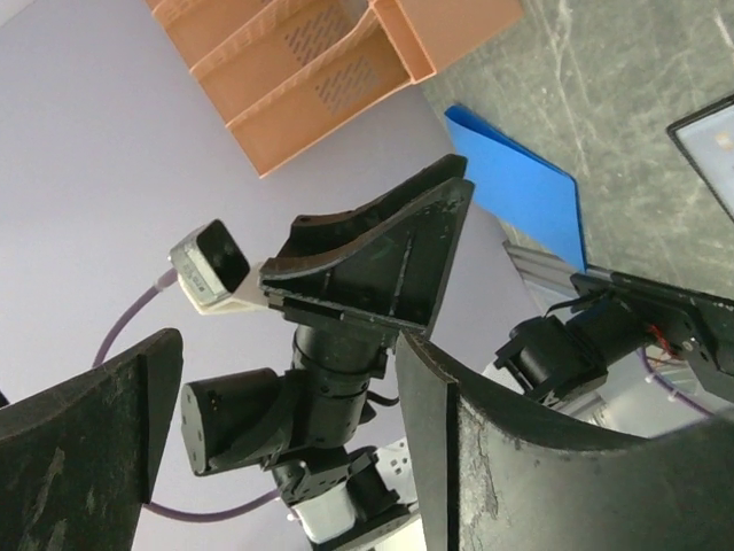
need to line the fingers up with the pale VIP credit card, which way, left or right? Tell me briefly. Going by the photo, right.
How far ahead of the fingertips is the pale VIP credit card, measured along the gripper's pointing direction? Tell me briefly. Approximately 0.169 meters.
